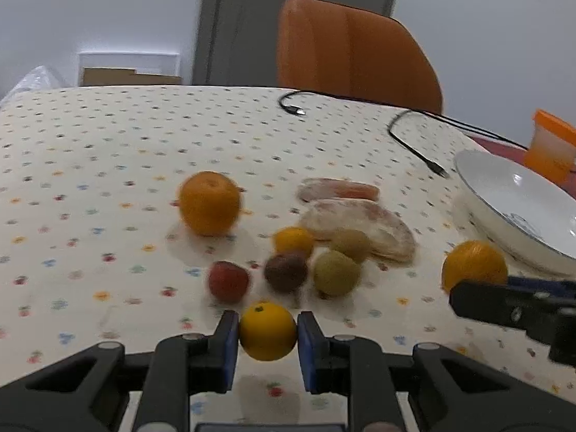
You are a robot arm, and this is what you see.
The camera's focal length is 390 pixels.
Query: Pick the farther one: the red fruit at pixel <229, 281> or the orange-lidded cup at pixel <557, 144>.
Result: The orange-lidded cup
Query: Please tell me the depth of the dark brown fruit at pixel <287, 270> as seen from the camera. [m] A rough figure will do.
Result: About 0.21 m
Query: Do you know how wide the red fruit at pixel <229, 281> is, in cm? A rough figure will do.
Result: About 2 cm
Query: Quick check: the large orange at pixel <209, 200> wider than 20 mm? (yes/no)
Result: Yes
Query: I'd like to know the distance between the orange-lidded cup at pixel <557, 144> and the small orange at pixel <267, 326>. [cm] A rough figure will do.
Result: About 54 cm
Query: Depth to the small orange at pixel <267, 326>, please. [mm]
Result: About 139 mm
